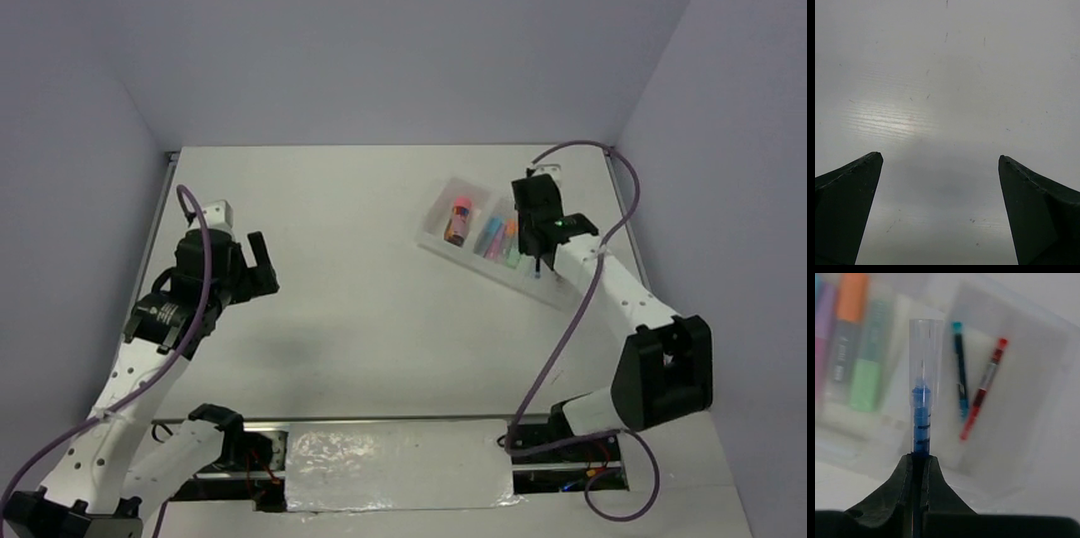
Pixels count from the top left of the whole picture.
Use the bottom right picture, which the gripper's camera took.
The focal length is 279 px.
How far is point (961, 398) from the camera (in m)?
0.29
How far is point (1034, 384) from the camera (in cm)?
30.8
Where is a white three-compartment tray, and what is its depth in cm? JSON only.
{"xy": [1025, 429], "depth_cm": 31.3}
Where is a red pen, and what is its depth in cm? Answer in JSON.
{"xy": [983, 390], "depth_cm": 29.1}
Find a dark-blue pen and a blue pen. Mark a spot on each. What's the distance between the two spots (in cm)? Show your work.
Dark-blue pen: pixel (961, 364), depth ≈ 28.1 cm
Blue pen: pixel (923, 411), depth ≈ 13.6 cm
Gap across the image ≈ 6.5 cm
Depth gap = 28.1 − 13.6 = 14.5 cm
Straight-line distance = √(gap across the image² + depth gap²) = √(6.5² + 14.5²) = 15.9 cm
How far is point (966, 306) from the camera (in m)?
0.22
